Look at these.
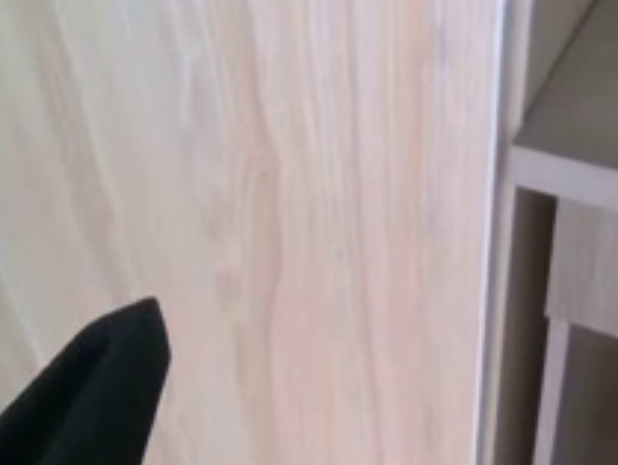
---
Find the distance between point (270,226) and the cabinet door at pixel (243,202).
1.0 inches

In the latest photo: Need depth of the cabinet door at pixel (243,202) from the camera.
27.8 inches

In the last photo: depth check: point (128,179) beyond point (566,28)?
yes

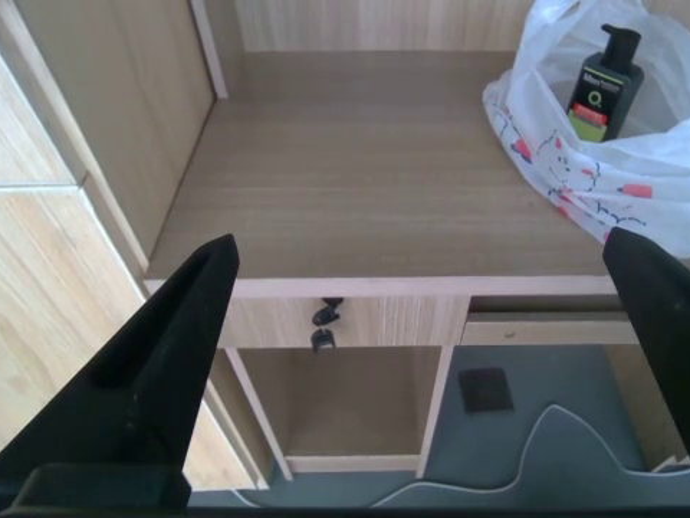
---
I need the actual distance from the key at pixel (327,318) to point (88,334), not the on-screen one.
10.4 inches

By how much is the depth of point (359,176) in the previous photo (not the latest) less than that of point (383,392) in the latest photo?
13.5 inches

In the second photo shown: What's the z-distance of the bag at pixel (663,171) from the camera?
15.2 inches

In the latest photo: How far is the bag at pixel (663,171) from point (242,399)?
25.4 inches

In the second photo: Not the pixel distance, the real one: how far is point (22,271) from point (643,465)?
46.5 inches

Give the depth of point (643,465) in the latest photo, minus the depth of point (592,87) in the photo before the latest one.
14.5 inches

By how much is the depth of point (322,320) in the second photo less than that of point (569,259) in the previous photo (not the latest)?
5.1 inches

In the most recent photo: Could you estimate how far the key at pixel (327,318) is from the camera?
19.3 inches

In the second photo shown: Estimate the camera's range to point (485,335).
21.5 inches

